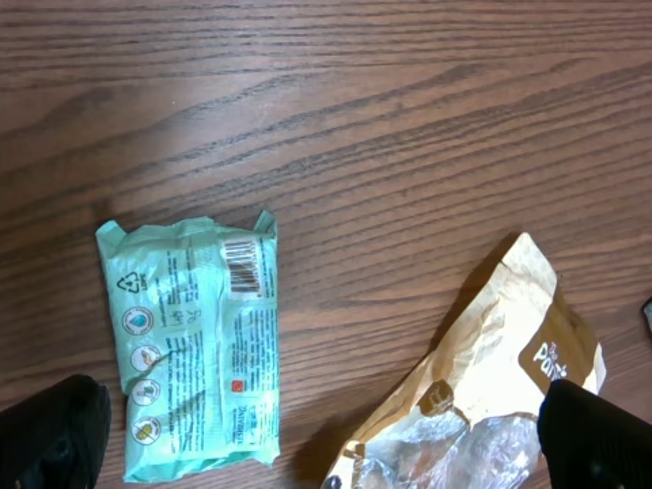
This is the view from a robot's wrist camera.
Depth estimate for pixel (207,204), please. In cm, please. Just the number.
20.9
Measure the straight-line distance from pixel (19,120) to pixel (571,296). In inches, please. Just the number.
13.2
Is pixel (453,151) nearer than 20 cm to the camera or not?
no
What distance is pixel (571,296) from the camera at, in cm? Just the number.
30.7
